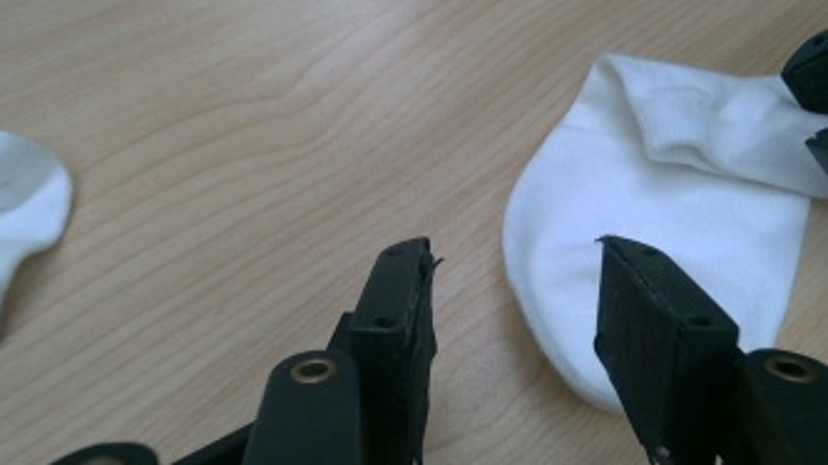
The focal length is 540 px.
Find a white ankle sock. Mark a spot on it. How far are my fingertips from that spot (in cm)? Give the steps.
Where the fingertips would meet: pixel (506, 287), depth ≈ 11.4 cm
White ankle sock: pixel (675, 167), depth ≈ 16.3 cm
Forward = object depth − fingertip depth = 16.3 − 11.4 = 4.9 cm
Right of the fingertips ≈ 5.5 cm
Down from the fingertips ≈ -3.3 cm
Straight-line distance = √(forward² + right² + down²) = √(4.9² + 5.5² + (-3.3)²) = 8.1 cm
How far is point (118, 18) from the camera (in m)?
0.208
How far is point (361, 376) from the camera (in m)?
0.075
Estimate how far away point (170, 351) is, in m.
0.139
